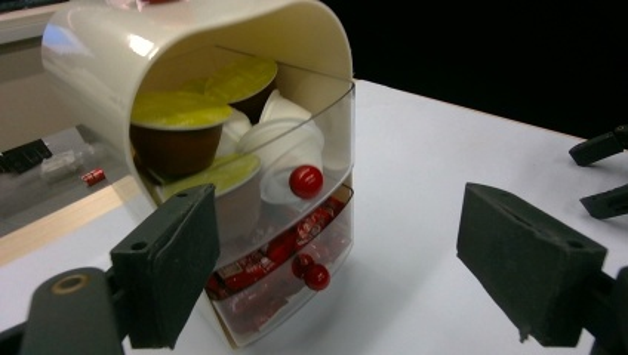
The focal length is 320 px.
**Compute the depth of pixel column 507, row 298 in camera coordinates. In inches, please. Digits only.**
3.1

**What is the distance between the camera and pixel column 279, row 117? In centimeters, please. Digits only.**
18.4

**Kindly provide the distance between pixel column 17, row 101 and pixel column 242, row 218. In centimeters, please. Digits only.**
154.8

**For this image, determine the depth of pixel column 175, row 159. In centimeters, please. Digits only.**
14.4

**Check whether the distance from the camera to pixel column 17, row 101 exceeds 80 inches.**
No

